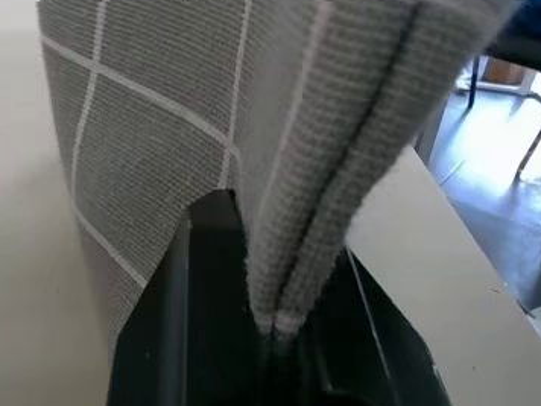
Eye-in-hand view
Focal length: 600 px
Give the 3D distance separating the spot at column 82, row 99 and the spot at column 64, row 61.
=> 10 mm.
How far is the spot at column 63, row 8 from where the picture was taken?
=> 123 mm.
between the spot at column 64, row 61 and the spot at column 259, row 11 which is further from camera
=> The spot at column 64, row 61.
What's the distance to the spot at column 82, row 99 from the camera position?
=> 124 mm.
